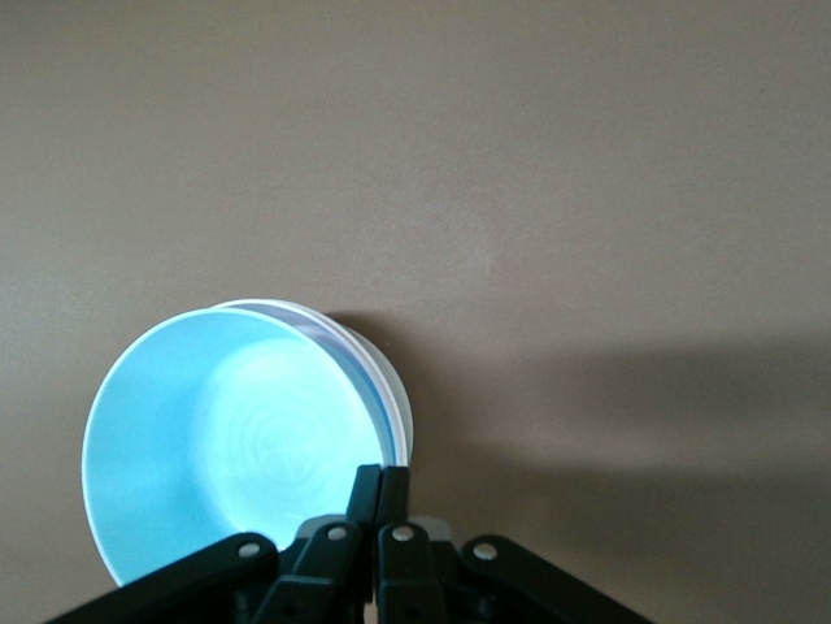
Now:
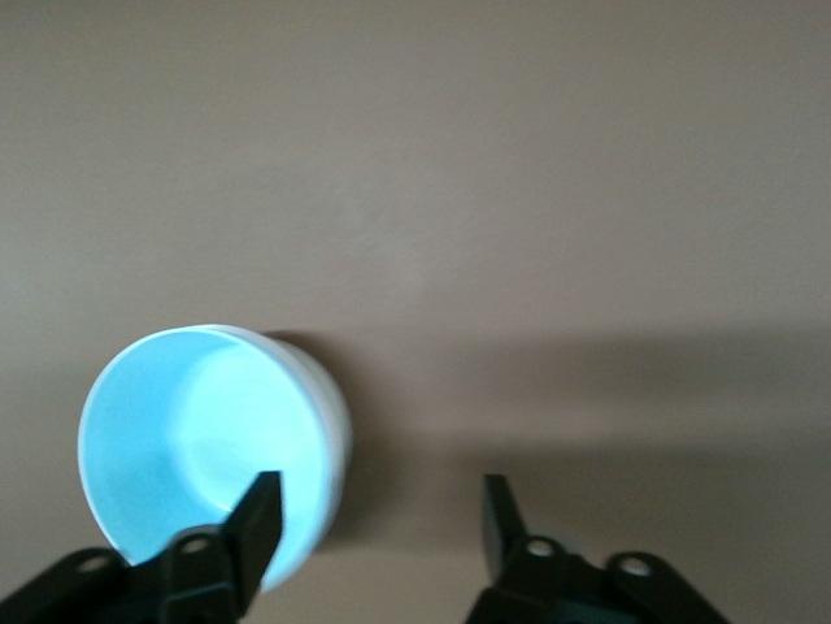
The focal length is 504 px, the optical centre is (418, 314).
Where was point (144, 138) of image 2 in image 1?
[186, 118]
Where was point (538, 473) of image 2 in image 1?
[649, 478]
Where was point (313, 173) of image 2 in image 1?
[367, 139]
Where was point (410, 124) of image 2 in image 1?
[477, 73]
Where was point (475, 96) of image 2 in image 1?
[553, 34]
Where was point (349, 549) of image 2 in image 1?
hidden
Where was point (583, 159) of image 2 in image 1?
[690, 94]
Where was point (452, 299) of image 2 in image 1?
[534, 272]
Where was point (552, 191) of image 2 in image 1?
[652, 136]
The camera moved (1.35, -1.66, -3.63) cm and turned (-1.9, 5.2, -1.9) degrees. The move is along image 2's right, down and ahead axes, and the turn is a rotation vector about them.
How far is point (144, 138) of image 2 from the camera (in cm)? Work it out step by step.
Same point in image 1: (186, 118)
Lens distortion: small
With the camera's turn undone = (186, 118) rotated by (1.9, -5.2, 1.9) degrees = (132, 80)
Disparity in y = 80 - 138 = -58 px
Pixels from centre = 80 - 314 = -234 px
Depth = (focal length * move down - pixels from centre * move ahead) / disparity = (504 * (-1.66) - (-234) * (-3.63)) / (-58) = (-836.64 - 849.42) / (-58) = -1686.06 / (-58) = 29.1 cm
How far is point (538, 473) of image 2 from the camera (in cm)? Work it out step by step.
Same point in image 1: (649, 478)
Lens distortion: small
With the camera's turn undone = (649, 478) rotated by (1.9, -5.2, 1.9) degrees = (589, 461)
Disparity in x = 589 - 538 = 51 px
Pixels from centre = 589 - 418 = 171 px
Depth = (focal length * move right - pixels from centre * move ahead) / disparity = (504 * 1.35 - 171 * (-3.63)) / 51 = (680.4 - (-620.73)) / 51 = 1301.13 / 51 = 25.5 cm
